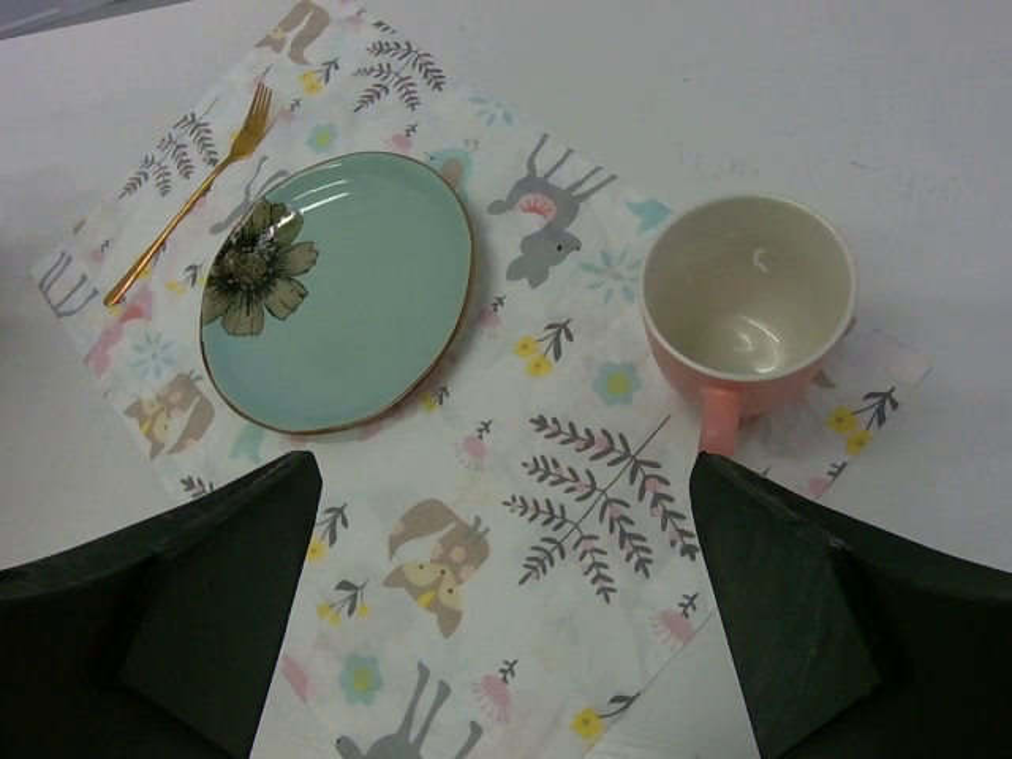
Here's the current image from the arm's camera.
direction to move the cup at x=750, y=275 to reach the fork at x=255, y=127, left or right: left
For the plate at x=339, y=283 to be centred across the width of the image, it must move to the right.
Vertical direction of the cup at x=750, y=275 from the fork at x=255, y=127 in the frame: down
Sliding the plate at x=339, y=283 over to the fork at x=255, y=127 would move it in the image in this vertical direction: up.
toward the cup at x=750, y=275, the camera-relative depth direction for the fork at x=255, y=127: closer
